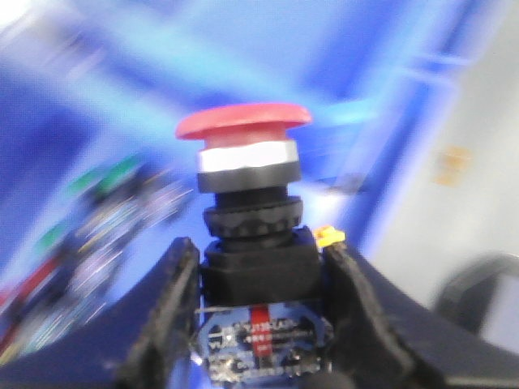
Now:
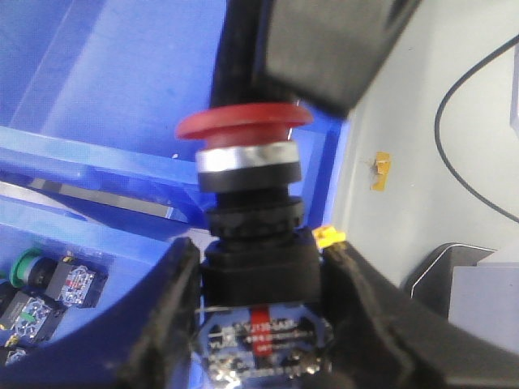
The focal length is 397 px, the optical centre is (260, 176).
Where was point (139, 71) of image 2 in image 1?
[238, 13]
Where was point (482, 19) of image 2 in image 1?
out of view
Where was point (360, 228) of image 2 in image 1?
[410, 218]
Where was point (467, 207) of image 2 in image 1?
out of view
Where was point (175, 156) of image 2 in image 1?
hidden
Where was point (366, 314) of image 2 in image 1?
on the gripper
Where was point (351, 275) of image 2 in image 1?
on the gripper
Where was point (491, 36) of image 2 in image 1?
out of view
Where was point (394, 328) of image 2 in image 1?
on the gripper
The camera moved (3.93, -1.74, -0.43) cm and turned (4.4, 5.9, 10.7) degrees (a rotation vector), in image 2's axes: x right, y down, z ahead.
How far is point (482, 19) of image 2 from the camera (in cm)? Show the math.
Match in image 1: out of view, so can't triangulate
Depth by eye ≈ 140.4 cm
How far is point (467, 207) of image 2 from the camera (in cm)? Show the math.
Match in image 1: out of view, so can't triangulate
Depth by eye ≈ 116.4 cm
